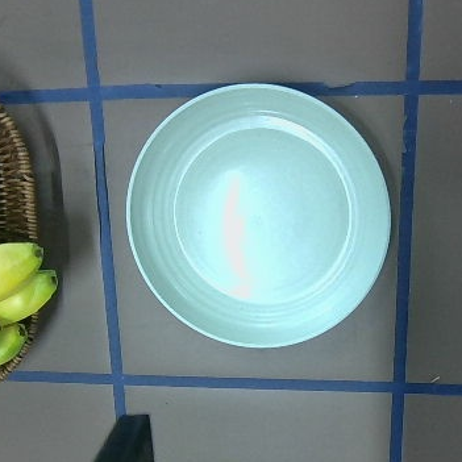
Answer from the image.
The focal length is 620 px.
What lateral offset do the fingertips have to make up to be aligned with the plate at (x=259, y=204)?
Should be 4 cm to the left.
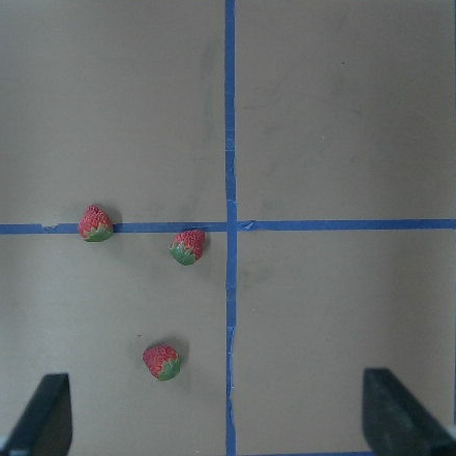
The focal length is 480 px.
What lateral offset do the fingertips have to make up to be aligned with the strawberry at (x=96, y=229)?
Should be 9 cm to the left.
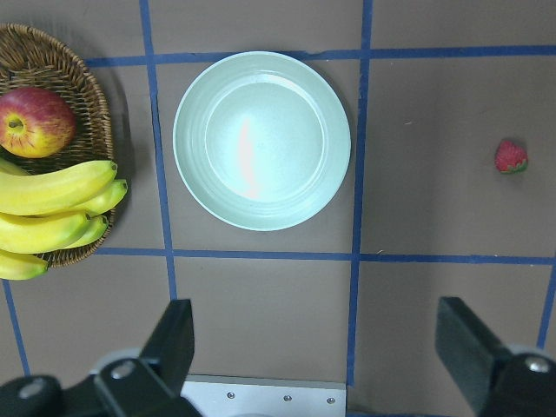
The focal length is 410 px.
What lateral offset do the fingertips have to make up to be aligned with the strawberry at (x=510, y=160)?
Should be 22 cm to the right.
